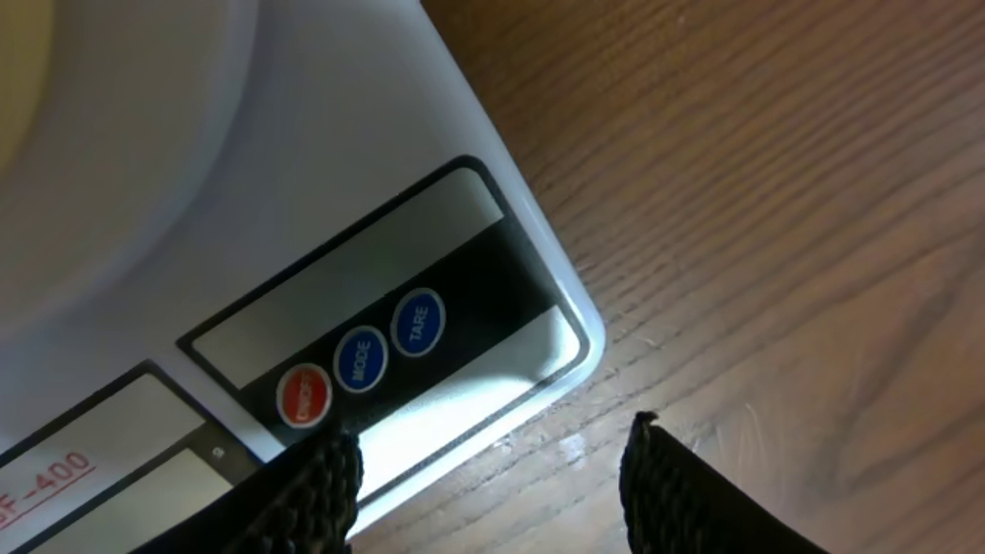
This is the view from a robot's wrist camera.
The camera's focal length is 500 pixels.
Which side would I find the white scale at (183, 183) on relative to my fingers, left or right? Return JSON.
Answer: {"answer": "left"}
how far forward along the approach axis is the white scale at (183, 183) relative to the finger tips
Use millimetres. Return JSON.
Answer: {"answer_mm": 8}
